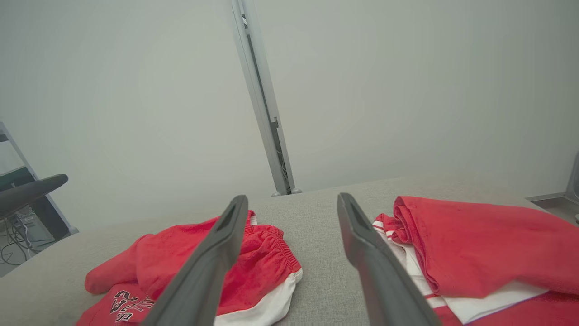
Depth reading at point (382, 72)? Round it. Tell me briefly.
Looking through the camera, point (382, 72) is about 62 cm away.

in the picture how much farther away point (68, 141) is than point (279, 291)
Round it. Tell me briefly.
From the camera, point (68, 141) is more distant than point (279, 291) by 52 cm.

Estimate the distance that separates point (68, 141) and point (88, 240). Round it. Tell me briefly.
The Euclidean distance from point (68, 141) to point (88, 240) measures 43 cm.

Can you estimate how far point (382, 72) is from point (279, 291)? Round it. Tell me briefly.
Point (279, 291) and point (382, 72) sit about 61 cm from each other.

